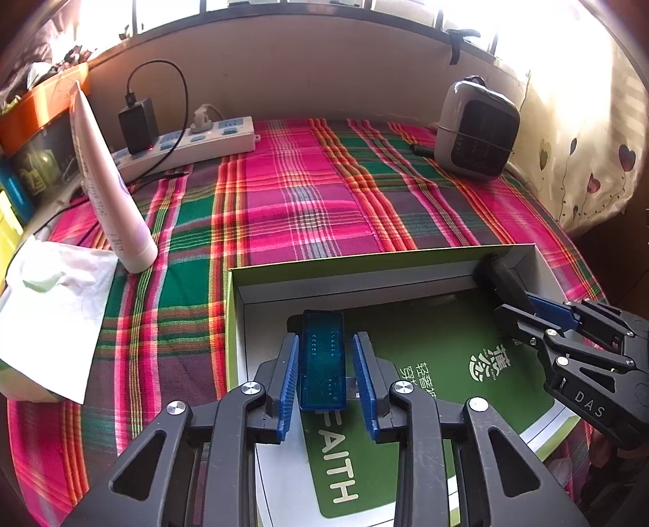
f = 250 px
(1) What's the extra depth of pixel (254, 131) beyond pixel (426, 460)? Roughly is fine.
Solution: The gap is 268 mm.
(2) What's the extra depth of pixel (349, 182) beyond pixel (170, 343)? Roughly is fine.
Solution: The gap is 112 mm.
(3) How far is pixel (513, 296) from where the picture was taken? Roughly is fine.
Solution: Its depth is about 136 mm.
